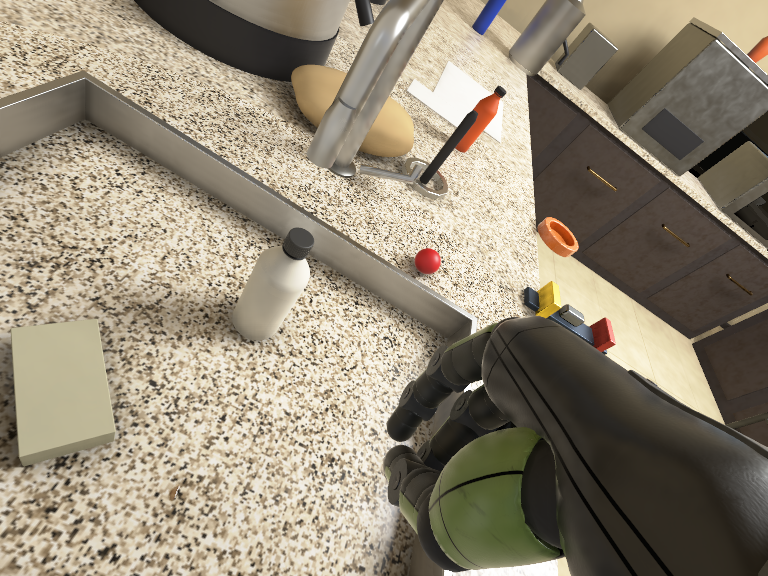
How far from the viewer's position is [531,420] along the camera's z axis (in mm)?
97

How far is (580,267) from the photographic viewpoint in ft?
10.890

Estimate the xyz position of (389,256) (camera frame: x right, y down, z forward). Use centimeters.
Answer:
(0.9, -5.4, 68.9)

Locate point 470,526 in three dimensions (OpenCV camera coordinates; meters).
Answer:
(0.021, 0.057, 0.096)

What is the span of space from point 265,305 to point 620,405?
1.237 ft

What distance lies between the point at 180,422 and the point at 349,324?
24.1 centimetres

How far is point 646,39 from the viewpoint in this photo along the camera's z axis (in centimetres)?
289.8

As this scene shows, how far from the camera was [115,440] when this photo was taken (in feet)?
1.156

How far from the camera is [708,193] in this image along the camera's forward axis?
3.002 meters

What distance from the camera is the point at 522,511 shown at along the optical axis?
8.6 centimetres

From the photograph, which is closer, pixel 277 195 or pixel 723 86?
pixel 277 195

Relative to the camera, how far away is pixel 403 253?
714 millimetres

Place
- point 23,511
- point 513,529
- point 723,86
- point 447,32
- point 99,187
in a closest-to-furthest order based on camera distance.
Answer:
point 513,529
point 23,511
point 99,187
point 447,32
point 723,86

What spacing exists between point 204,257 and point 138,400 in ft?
0.627

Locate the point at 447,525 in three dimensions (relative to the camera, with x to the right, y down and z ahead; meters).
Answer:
(0.016, 0.061, 0.104)

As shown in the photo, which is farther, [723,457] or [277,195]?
[277,195]

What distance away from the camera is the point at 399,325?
608 mm

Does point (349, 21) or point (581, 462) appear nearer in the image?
point (581, 462)

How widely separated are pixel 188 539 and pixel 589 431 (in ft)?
1.244

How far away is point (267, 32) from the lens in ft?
2.435

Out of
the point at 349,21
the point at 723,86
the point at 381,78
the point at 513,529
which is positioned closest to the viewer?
the point at 513,529

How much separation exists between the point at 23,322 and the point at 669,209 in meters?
3.544

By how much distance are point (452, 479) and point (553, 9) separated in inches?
96.39
